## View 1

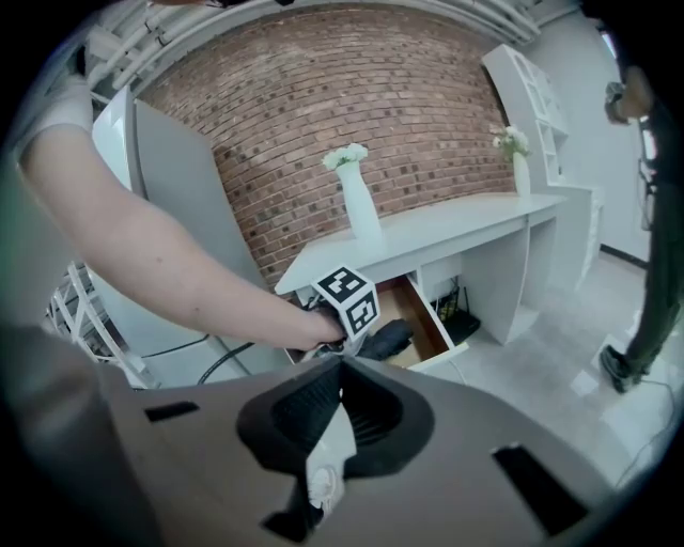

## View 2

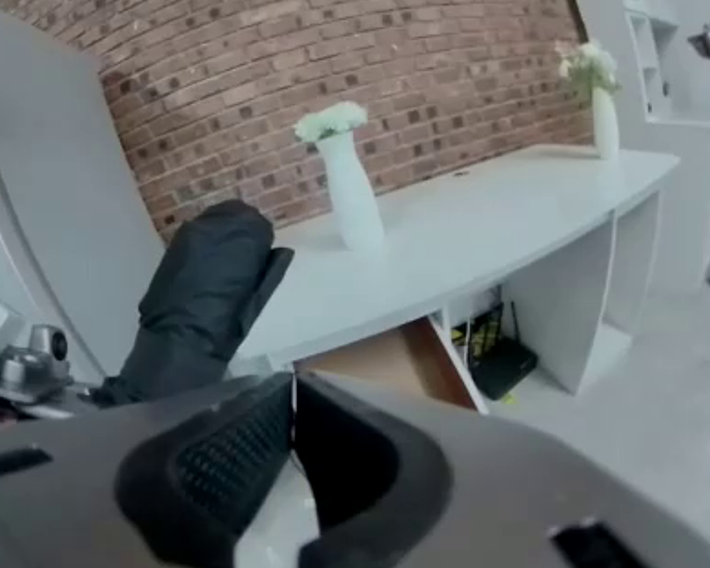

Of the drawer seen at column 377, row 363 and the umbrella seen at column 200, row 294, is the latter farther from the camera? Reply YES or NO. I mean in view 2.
NO
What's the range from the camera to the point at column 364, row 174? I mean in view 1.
Estimated at 31.0 inches.
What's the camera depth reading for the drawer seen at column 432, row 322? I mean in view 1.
It's 14.5 inches away.
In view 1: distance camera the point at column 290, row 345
Depth: 8.2 inches.
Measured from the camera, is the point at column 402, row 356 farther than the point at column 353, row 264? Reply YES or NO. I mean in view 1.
YES
